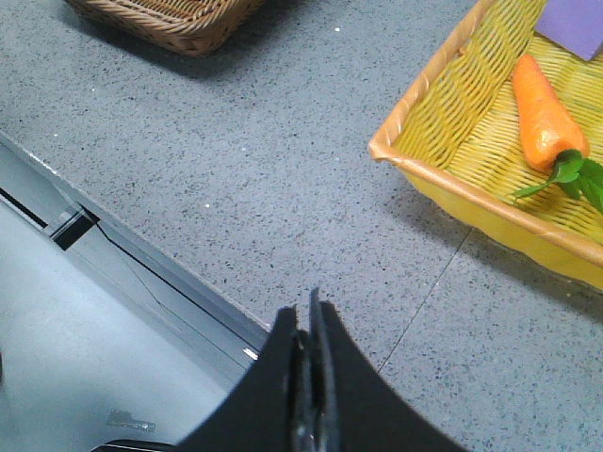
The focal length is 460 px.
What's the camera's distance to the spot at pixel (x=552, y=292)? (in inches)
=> 12.6
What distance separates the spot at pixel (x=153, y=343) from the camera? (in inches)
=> 47.2
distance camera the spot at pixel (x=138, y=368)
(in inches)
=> 45.9
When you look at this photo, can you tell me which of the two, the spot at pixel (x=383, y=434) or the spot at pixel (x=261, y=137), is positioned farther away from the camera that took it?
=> spot at pixel (x=261, y=137)
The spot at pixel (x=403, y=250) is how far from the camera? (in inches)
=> 13.4
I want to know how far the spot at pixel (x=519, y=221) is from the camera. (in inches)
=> 10.1
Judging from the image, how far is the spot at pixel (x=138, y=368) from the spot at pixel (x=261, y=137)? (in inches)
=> 37.7
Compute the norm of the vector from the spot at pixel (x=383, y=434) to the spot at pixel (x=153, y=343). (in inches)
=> 48.7
